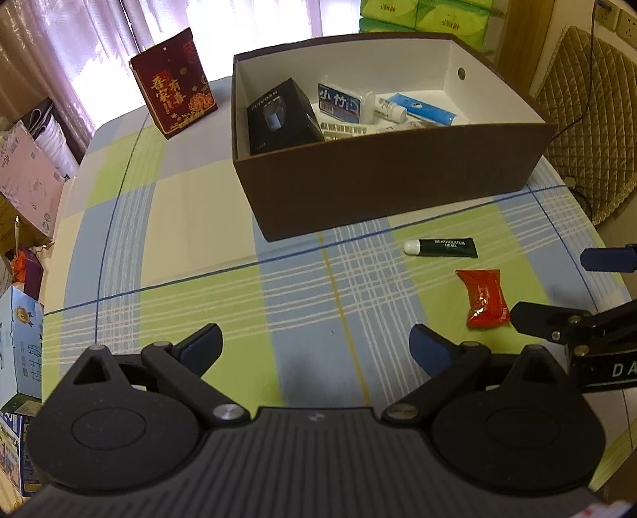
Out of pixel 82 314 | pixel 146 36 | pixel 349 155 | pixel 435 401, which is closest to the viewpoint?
pixel 435 401

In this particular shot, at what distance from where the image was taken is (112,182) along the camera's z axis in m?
0.398

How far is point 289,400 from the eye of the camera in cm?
24.0

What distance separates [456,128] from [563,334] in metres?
0.183

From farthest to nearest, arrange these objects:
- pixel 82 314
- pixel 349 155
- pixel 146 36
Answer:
pixel 146 36 → pixel 82 314 → pixel 349 155

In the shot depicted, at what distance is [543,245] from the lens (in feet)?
0.942

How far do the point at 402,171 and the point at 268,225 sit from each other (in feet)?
0.459

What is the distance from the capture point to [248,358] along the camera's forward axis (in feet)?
0.855

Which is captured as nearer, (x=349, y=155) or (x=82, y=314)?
(x=349, y=155)

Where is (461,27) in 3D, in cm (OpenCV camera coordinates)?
(24.0, -37.9, 33.9)

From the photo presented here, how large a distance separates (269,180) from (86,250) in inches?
12.29

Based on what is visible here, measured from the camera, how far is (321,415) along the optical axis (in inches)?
2.39

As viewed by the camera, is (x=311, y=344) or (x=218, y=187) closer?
(x=311, y=344)

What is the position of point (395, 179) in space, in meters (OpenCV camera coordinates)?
(0.074, -0.072, 0.269)

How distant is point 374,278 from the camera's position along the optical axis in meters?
0.293

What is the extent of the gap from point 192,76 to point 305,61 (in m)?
0.179

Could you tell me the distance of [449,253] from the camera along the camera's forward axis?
290 mm

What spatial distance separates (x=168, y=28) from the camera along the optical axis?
2.978 ft

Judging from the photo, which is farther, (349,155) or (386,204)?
(386,204)

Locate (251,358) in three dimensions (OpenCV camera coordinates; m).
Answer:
(-0.061, 0.095, 0.261)

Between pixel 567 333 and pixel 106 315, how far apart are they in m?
0.425

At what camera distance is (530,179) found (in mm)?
337

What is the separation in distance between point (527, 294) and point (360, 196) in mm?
212
